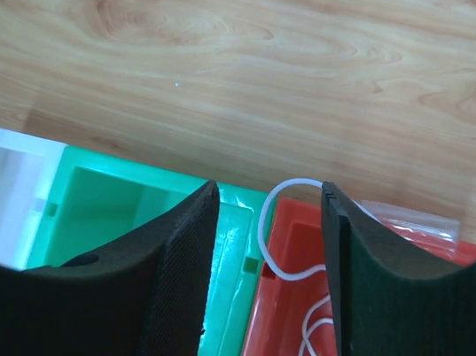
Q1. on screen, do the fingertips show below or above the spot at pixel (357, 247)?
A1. above

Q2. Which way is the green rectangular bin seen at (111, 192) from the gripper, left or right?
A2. left

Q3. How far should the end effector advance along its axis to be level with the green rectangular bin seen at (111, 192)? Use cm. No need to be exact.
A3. roughly 5 centimeters

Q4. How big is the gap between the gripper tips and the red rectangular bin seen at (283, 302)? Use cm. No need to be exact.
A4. roughly 8 centimeters

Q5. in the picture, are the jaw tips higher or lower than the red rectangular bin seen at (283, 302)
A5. higher

